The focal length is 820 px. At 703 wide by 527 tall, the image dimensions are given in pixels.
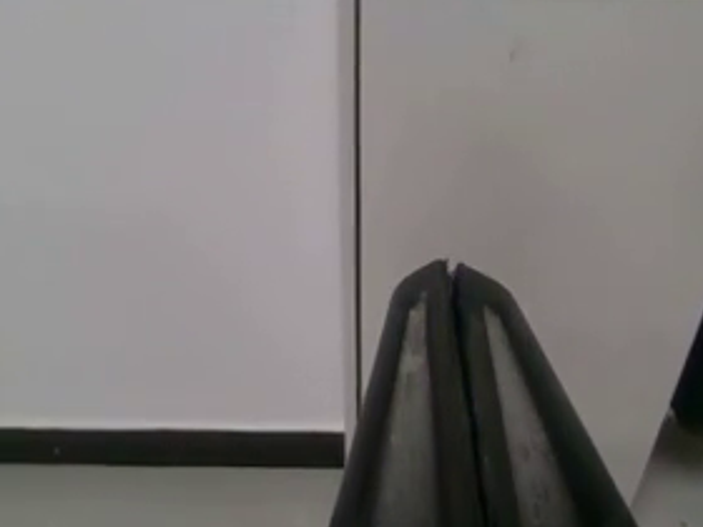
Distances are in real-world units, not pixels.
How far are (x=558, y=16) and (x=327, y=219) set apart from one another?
0.470 metres

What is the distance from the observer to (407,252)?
0.561 m

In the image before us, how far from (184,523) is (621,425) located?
2.148ft

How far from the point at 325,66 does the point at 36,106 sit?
290 mm

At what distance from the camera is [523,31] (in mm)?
467

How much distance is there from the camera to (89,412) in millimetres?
1122

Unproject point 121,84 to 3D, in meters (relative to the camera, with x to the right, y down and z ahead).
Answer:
(-0.222, -0.173, 0.821)

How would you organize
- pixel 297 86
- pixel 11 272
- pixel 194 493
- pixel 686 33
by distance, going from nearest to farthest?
pixel 686 33 < pixel 297 86 < pixel 11 272 < pixel 194 493

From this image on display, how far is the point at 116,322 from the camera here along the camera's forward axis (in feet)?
3.332

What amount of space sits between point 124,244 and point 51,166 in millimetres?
116

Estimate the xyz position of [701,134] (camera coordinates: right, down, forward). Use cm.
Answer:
(21.9, -8.0, 51.1)

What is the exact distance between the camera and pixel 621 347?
63.2cm

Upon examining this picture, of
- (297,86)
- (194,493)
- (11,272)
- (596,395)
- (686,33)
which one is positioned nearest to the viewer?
(686,33)

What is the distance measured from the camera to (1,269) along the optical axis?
966mm

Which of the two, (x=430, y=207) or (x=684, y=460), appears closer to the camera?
(x=430, y=207)

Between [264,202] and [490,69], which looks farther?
[264,202]

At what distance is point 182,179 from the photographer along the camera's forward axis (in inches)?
34.86

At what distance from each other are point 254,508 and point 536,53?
83.1 centimetres

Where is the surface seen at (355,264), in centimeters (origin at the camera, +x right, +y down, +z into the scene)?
(0.3, 0.1, 56.7)

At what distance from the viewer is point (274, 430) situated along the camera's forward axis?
1.132m

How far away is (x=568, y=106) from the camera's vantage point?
1.632 feet

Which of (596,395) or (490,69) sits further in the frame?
(596,395)

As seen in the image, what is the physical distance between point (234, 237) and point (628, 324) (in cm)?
47.1
